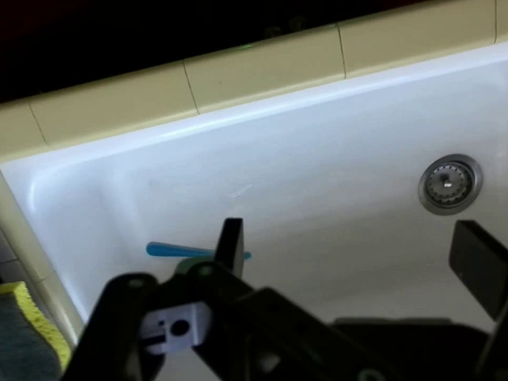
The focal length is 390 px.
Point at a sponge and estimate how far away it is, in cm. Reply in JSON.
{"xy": [23, 342], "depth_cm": 39.9}
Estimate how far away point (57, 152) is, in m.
0.41
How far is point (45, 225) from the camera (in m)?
0.47
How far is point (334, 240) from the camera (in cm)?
67.9
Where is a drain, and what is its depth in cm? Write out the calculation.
Pixel: (451, 179)
Endpoints: (426, 208), (474, 160)
Size in the image = sqrt((474 - 426)^2 + (208 - 160)^2) = 68 px
Actual size: about 11.1 cm
Distance from the camera = focal length * actual size / size in the image = 390 * 11.1 / 68 = 63.7 cm
